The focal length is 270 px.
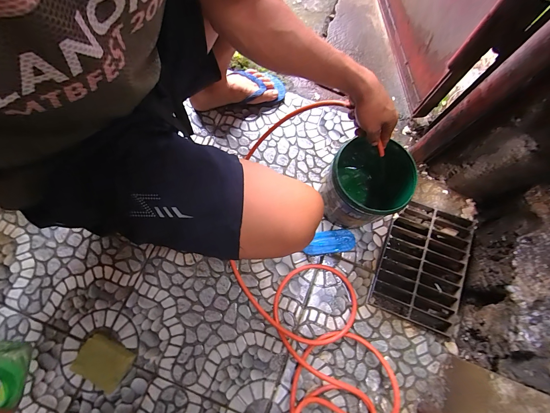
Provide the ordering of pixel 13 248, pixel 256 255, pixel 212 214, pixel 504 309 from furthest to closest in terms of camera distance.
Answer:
pixel 13 248, pixel 504 309, pixel 256 255, pixel 212 214

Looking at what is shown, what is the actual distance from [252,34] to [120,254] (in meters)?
0.580

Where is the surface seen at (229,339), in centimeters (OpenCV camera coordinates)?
(-10.6, 31.0, 62.1)

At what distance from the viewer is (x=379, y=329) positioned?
0.636m

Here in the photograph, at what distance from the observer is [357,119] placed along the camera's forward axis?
1.554 ft

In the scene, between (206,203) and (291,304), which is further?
(291,304)

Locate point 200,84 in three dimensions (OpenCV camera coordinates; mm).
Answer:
(-142, -233, 508)

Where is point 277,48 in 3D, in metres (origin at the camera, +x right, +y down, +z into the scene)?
(0.004, -0.233, 0.393)

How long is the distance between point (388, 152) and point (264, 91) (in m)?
0.381

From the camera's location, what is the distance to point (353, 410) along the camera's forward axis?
0.591m

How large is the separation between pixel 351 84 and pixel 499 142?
346mm

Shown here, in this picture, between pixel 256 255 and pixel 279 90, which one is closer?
pixel 256 255

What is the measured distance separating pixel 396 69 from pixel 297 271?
0.668 metres

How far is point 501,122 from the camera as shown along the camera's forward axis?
1.602 feet

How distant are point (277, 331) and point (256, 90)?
62.2 centimetres

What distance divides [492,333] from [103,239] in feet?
2.940

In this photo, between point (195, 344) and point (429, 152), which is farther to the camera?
point (429, 152)

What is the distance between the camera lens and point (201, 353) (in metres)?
0.611

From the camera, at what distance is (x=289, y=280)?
65.9cm

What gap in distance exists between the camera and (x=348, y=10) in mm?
897

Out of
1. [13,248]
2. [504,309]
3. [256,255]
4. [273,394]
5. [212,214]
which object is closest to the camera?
[212,214]

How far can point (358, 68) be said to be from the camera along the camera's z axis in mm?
410

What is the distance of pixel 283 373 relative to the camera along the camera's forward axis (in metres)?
0.606
